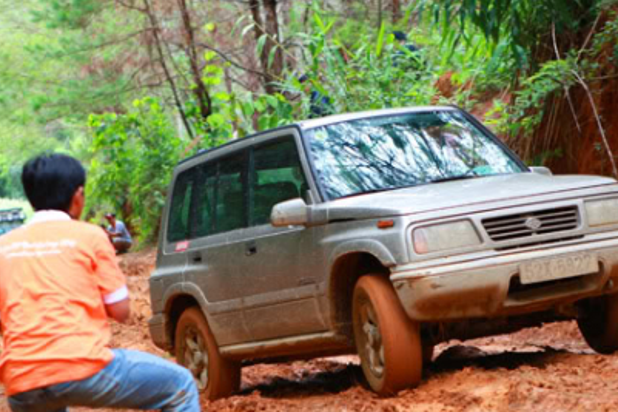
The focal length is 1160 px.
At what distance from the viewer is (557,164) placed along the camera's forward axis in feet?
37.5

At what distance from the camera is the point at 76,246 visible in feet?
15.7

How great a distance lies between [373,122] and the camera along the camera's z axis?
8.31 m

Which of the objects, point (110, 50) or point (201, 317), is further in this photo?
point (110, 50)

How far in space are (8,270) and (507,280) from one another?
3211 millimetres

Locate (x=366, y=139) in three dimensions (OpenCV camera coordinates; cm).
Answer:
(40, -47, 817)

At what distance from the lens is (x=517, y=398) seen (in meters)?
6.50

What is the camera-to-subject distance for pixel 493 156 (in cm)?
829

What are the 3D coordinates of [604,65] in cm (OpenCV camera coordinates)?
(274, -130, 1080)

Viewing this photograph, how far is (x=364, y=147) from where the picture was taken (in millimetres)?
8125

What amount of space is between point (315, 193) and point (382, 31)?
19.5 ft

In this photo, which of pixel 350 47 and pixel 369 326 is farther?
pixel 350 47

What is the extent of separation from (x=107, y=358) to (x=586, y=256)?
11.3 feet

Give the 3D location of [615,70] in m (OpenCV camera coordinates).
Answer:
(2.81, -1.24, 10.69)

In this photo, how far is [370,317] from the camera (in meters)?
7.27

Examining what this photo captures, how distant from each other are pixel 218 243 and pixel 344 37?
1179 cm

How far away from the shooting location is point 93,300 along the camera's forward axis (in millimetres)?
4767

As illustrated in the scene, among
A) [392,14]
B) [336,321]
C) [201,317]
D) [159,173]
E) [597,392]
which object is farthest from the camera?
[159,173]

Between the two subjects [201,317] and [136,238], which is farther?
[136,238]

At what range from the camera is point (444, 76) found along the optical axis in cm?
1576

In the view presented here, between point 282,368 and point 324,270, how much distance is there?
3.69 metres

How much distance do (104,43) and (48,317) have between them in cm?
2341

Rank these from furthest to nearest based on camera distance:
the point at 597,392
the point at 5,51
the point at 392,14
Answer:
the point at 5,51 → the point at 392,14 → the point at 597,392
